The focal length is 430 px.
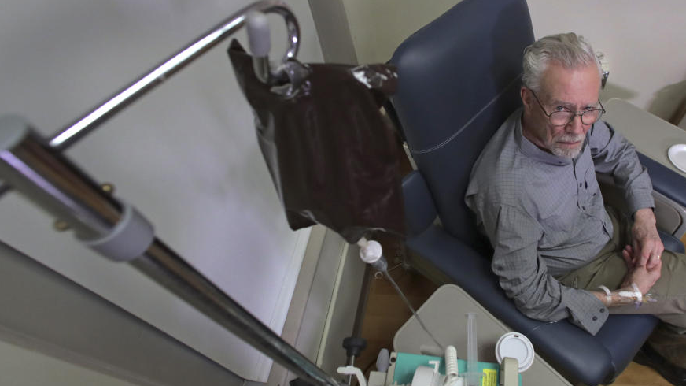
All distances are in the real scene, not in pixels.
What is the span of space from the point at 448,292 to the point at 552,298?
26 cm

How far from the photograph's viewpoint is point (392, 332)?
177 centimetres

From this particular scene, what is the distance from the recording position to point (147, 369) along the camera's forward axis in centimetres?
69

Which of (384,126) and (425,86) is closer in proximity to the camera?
(384,126)

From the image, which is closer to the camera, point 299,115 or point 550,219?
point 299,115

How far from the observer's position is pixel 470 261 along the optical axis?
119 cm

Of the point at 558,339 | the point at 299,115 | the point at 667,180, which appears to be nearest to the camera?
the point at 299,115

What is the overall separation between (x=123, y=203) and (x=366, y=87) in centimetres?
25

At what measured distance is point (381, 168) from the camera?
0.47 meters

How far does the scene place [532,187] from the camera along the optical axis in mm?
1139

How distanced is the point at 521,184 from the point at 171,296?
0.88 meters

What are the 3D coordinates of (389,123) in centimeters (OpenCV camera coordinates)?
(5, -8, 47)

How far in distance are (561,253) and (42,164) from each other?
133cm

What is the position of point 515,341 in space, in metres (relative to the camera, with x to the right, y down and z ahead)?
(0.41, 0.35, 1.00)

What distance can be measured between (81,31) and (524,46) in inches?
45.4

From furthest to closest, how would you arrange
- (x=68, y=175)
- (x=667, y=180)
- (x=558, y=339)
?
(x=667, y=180)
(x=558, y=339)
(x=68, y=175)

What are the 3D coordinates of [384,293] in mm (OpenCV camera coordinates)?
(184, 443, 1884)

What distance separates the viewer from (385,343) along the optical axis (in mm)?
1744

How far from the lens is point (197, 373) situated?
2.77 ft

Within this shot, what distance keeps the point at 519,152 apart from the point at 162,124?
901mm

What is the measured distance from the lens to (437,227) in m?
1.31

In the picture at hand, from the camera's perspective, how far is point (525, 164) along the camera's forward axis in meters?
1.15
